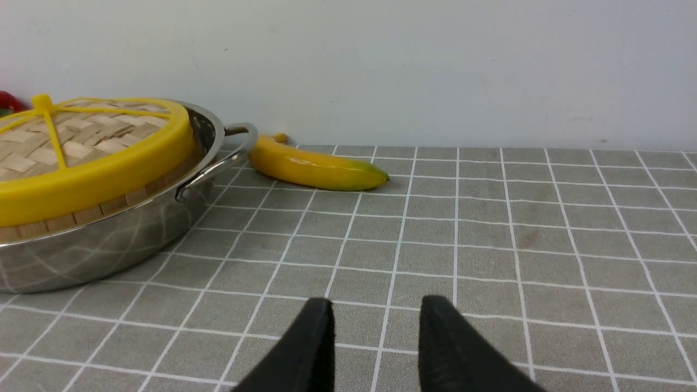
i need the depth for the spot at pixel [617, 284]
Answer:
14.8 inches.
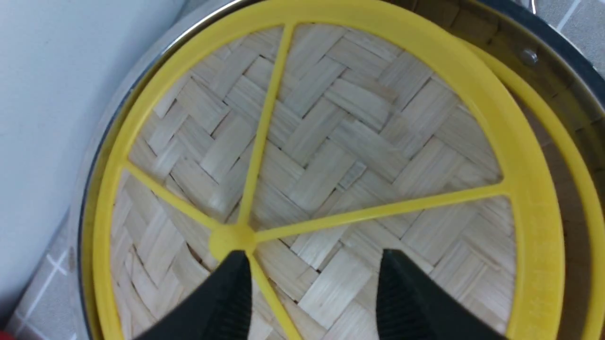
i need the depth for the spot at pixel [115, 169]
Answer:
8.6 inches.
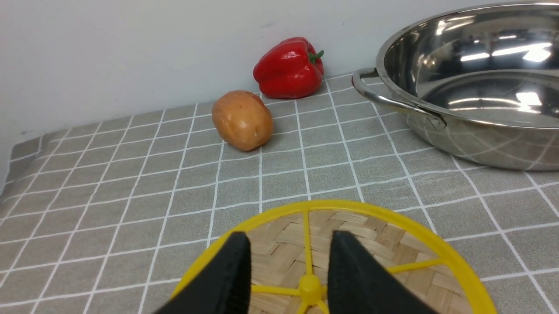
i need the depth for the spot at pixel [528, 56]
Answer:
17.2 inches.
